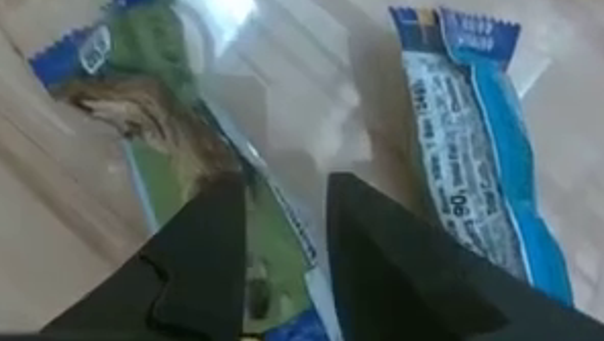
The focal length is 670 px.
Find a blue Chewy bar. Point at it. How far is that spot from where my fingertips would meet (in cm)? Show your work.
Where the fingertips would meet: pixel (289, 198), depth ≈ 10.9 cm
Blue Chewy bar: pixel (458, 45), depth ≈ 15.5 cm
Ahead = object depth - fingertip depth = 15.5 - 10.9 = 4.6 cm
Right of the fingertips ≈ 4.4 cm
Down from the fingertips ≈ -2.8 cm
Straight-line distance = √(ahead² + right² + down²) = √(4.6² + 4.4² + (-2.8)²) = 7.0 cm
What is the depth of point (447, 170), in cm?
14.8
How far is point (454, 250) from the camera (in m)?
0.076
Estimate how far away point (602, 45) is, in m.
0.177
